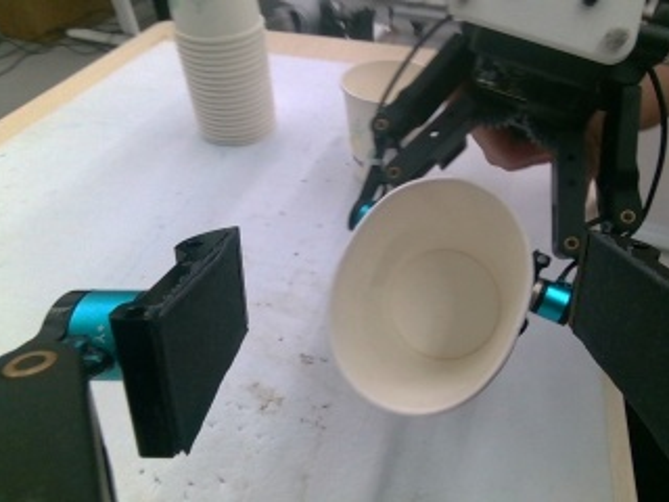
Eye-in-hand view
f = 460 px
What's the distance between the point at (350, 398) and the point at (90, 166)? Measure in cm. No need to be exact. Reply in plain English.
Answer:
That's roughly 31 cm.
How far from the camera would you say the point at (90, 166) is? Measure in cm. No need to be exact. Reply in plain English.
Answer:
Approximately 40 cm.
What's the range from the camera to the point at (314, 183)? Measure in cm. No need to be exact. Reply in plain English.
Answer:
Maybe 38 cm.
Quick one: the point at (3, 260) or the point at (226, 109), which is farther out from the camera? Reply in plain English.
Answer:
It's the point at (226, 109).
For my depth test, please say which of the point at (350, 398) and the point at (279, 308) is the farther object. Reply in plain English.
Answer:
My answer is the point at (279, 308).
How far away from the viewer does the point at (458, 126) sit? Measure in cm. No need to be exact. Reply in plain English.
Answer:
Roughly 18 cm.
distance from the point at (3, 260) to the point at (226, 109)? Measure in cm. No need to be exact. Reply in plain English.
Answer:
Around 20 cm, point to point.
